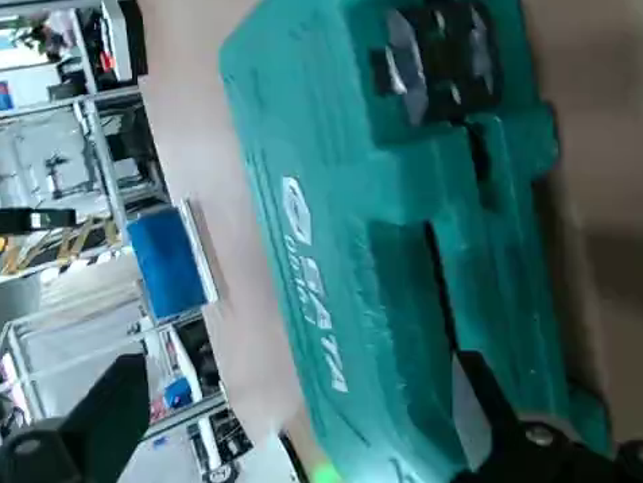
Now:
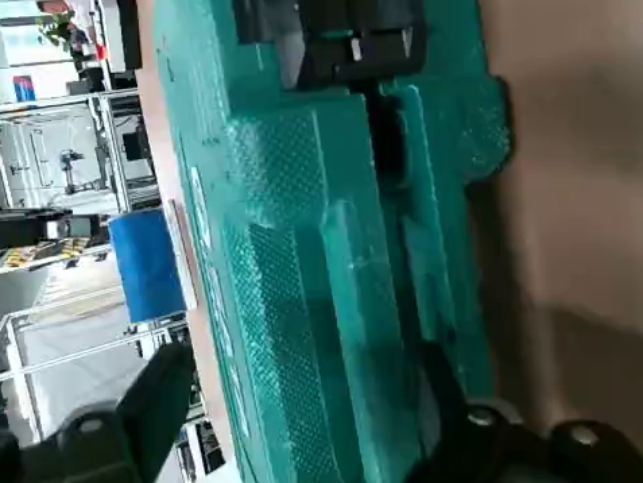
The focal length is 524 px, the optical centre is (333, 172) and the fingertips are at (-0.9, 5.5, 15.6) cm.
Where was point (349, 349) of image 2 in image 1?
[460, 309]
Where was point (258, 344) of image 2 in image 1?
[373, 312]
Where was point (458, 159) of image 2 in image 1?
[526, 166]
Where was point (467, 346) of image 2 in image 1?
[538, 299]
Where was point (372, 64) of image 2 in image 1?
[467, 104]
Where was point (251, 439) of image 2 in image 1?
[352, 392]
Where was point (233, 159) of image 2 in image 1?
[376, 178]
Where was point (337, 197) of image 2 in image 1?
[452, 201]
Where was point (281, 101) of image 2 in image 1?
[408, 135]
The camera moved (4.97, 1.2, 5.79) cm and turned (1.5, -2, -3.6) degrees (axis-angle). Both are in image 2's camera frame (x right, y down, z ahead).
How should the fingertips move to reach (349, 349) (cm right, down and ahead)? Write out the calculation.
Match in image 1: (460, 309)
Lens distortion: small
Corrected for the turn = (460, 309) rotated by (-1.5, 2, 3.6) degrees = (471, 333)
Disparity in x = 471 − 349 = 122 px
Pixels from centre = 471 − 333 = 138 px
Depth = (focal length × move right − pixels from centre × move ahead) ÷ disparity = (524 × 4.97 − 138 × 5.79) ÷ 122 = (2604.28 − 799.02) ÷ 122 = 1805.26 ÷ 122 = 14.8 cm
Right of the camera = (x − centre x) × depth ÷ focal length = (349 − 333) × 14.8 ÷ 524 = 0.5 cm
Down from the camera = (y − centre y) × depth ÷ focal length = (349 − 172) × 14.8 ÷ 524 = 5.0 cm
From the fingertips = (right, down, depth) − fingertips = (0.5, 5.0, 14.8) − (-0.9, 5.5, 15.6) = (1.4, -0.5, -0.8) cm
Between the fingers? yes
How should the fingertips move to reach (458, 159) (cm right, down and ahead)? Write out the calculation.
Match in image 1: (526, 166)
Lens distortion: small
Corrected for the turn = (526, 166) rotated by (-1.5, 2, 3.6) degrees = (547, 193)
Disparity in x = 547 − 458 = 89 px
Pixels from centre = 547 − 333 = 214 px
Depth = (focal length × move right − pixels from centre × move ahead) ÷ disparity = (524 × 4.97 − 214 × 5.79) ÷ 89 = (2604.28 − 1239.06) ÷ 89 = 1365.22 ÷ 89 = 15.3 cm
Right of the camera = (x − centre x) × depth ÷ focal length = (458 − 333) × 15.3 ÷ 524 = 3.6 cm
Down from the camera = (y − centre y) × depth ÷ focal length = (159 − 172) × 15.3 ÷ 524 = -0.4 cm
From the fingertips = (right, down, depth) − fingertips = (3.6, -0.4, 15.3) − (-0.9, 5.5, 15.6) = (4.5, -5.9, -0.3) cm
Between the fingers? no
